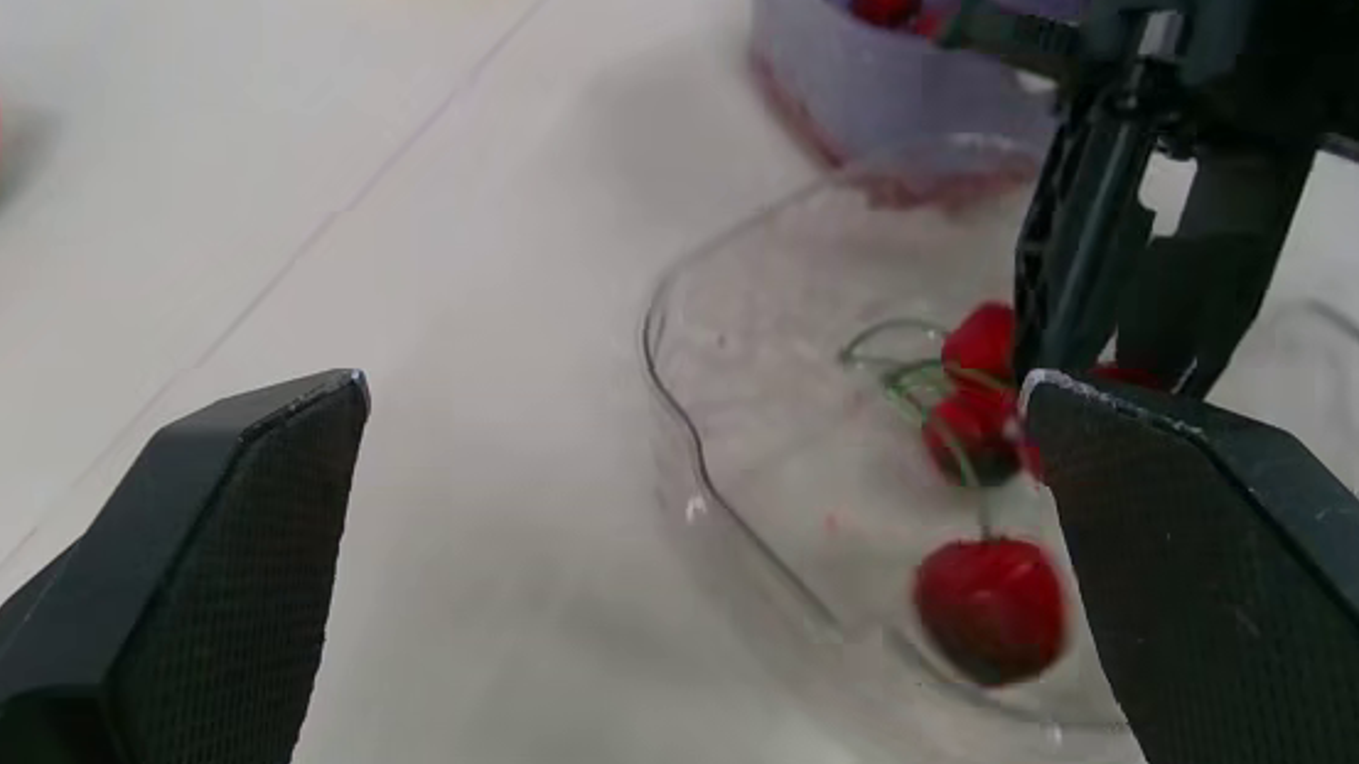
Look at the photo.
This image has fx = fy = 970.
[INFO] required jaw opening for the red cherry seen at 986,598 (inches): 1.4
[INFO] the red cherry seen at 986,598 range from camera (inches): 9.7
